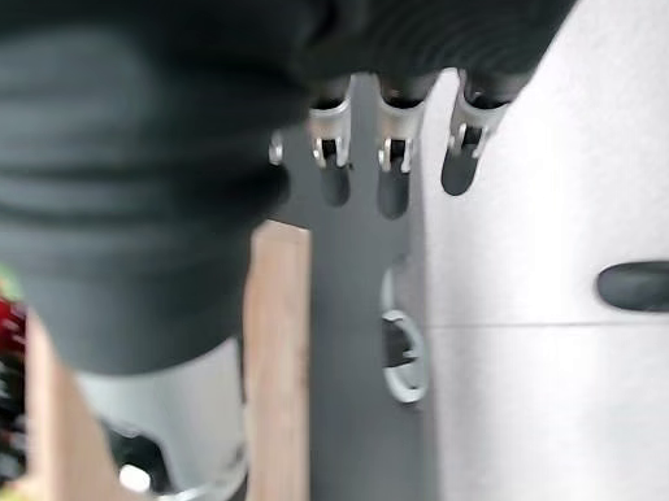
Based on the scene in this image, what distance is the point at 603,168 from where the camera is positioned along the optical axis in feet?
1.896

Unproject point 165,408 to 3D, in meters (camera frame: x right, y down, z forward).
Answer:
(-0.033, 0.031, 0.078)

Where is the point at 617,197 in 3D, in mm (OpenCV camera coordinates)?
(386, -70, 566)

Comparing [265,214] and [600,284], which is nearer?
[265,214]

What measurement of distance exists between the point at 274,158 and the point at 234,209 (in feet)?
0.037

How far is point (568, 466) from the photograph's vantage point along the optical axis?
21.44 inches

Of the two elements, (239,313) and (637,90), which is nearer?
(239,313)

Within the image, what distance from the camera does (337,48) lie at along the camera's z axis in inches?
2.56

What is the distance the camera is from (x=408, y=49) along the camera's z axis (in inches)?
2.72

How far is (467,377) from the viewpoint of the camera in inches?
24.32

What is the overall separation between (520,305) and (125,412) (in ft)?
2.015

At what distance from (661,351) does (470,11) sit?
0.632 m

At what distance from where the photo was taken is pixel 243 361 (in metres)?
0.088

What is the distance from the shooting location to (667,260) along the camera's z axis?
0.528m

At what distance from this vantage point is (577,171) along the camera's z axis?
591mm

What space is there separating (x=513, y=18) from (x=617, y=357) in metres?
0.618

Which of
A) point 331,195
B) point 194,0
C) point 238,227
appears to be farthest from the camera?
point 331,195

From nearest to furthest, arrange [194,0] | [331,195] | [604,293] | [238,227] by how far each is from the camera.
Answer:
[194,0] → [238,227] → [331,195] → [604,293]

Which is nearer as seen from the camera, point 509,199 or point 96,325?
point 96,325

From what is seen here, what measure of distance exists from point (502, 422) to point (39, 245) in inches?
25.94

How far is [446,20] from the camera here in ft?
0.213

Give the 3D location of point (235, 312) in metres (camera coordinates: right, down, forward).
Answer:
(-0.019, 0.012, 0.076)

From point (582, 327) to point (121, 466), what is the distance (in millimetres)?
622
